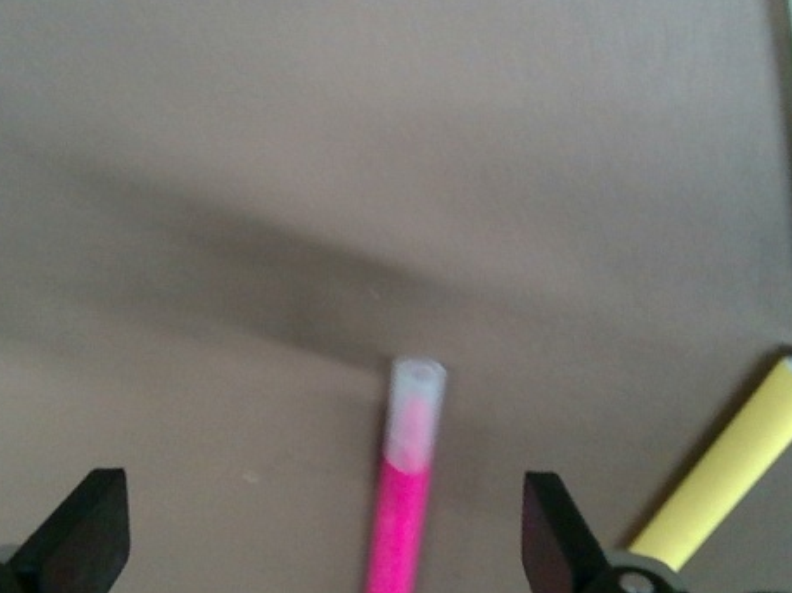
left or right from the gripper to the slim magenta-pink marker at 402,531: Right
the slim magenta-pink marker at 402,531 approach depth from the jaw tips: 6.7 centimeters
